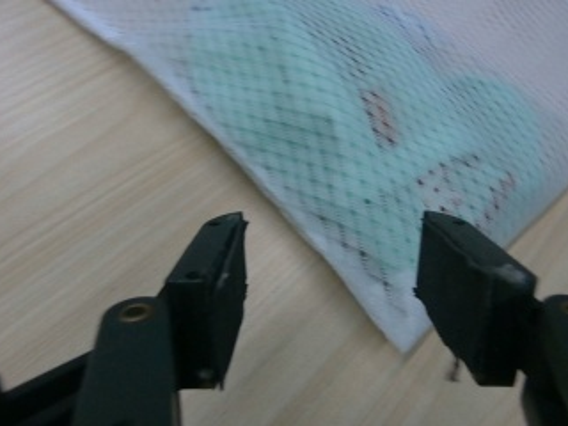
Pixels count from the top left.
Of the surface at column 506, row 205 and the surface at column 433, row 22, which sits deeper in the scene? Reply in plain English. The surface at column 433, row 22 sits farther back.
how far apart the bag at column 425, row 114 and the surface at column 506, row 205
Report lengths in inches. Reply in plain English. Roughly 2.4 in.
distance from camera to the bag at column 425, row 114 (inches)? Reply in plain English. The camera is 7.9 in from the bag at column 425, row 114.
checking depth order, the surface at column 409, row 378 or the green garment at column 318, row 98 nearer the camera? Reply in plain English. Pretty sure it's the surface at column 409, row 378.
In the actual world, the green garment at column 318, row 98 is how far from the surface at column 141, row 61 (inches)? Reply in plain English. Estimated: 4.0 in.
Tell me how far into the scene the surface at column 141, row 61 sits, measured from the camera. Report lengths in inches. Reply in plain English. Somewhere near 8.3 in.
Please report the distance between the lens and the surface at column 176, row 134. Report lengths in inches. Reply in plain English. Depth: 7.7 in.
Tell me how far into the scene the surface at column 162, row 47 sits, measured from the camera. Report lengths in inches. Reply in plain English. The surface at column 162, row 47 sits about 8.4 in away.
